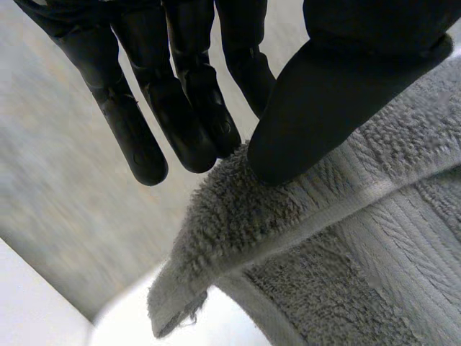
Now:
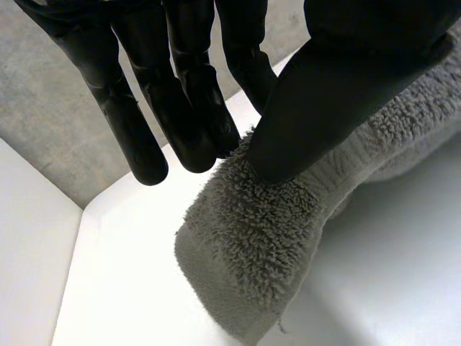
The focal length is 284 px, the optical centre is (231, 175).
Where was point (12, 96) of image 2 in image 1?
[24, 189]
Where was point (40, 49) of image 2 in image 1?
[63, 136]
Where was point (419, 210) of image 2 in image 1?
out of view
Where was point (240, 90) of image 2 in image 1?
hidden
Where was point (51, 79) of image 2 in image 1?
[71, 169]
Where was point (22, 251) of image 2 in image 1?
out of view
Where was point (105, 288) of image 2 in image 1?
out of view
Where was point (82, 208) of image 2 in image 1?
[90, 320]
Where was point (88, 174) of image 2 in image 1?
[102, 276]
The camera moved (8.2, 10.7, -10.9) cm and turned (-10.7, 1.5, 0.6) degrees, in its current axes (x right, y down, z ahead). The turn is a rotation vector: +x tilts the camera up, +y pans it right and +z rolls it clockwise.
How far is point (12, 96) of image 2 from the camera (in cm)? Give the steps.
Match in image 1: (24, 189)
Lens distortion: small
Corrected for the turn = (24, 189) rotated by (10.7, -1.5, -0.6) degrees = (11, 138)
Parallax in y = 138 - 96 = 42 px
Pixels from centre = 138 - 175 = -37 px
Depth = (focal length * move down - pixels from centre * move ahead) / parallax = (284 * 10.7 - (-37) * (-10.9)) / 42 = (3038.8 - 403.3) / 42 = 2635.5 / 42 = 62.8 cm
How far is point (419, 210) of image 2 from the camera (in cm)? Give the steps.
Match in image 1: out of view, so can't triangulate
Depth by eye ~ 25.0 cm
